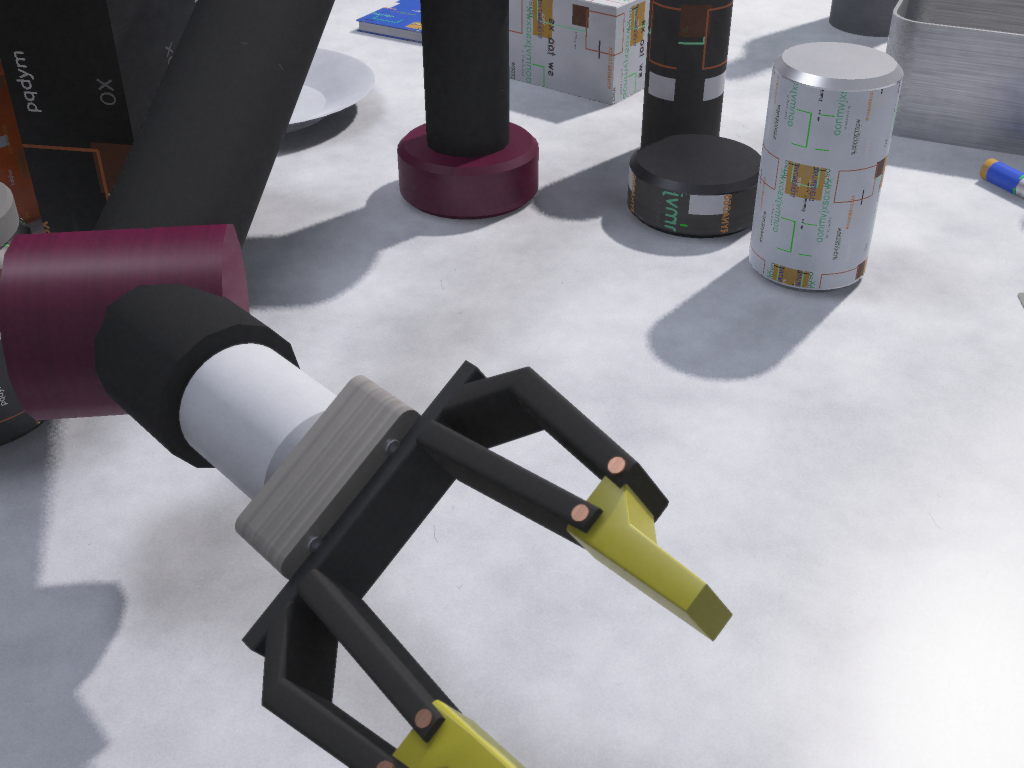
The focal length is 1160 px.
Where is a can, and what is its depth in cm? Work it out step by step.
Location: (823, 164)
Endpoints: (801, 291), (842, 43)
Span in pixels = √((842 − 801)² + (291 − 43)²) = 251 px
Real span ≈ 13.2 cm
Depth = focal length × real span ÷ span in pixels = 1160 × 13.2 ÷ 251 = 61.0 cm
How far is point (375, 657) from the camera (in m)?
0.292
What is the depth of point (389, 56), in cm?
97.5
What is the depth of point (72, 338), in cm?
39.4
